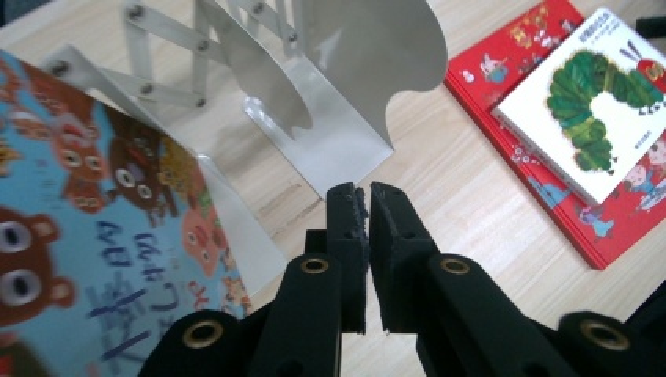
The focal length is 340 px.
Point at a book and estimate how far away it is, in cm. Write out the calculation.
Pixel: (581, 112)
Endpoints: (548, 57), (646, 152)
Span in pixels = sqrt((646 - 548)^2 + (152 - 57)^2) = 136 px
Real span: about 12.8 cm
Depth = focal length * real span / span in pixels = 340 * 12.8 / 136 = 32.0 cm
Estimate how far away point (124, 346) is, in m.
0.146
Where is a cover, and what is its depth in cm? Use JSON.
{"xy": [117, 258], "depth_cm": 16.4}
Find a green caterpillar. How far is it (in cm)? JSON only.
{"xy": [588, 76], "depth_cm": 33.5}
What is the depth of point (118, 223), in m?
0.176
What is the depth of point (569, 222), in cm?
31.8
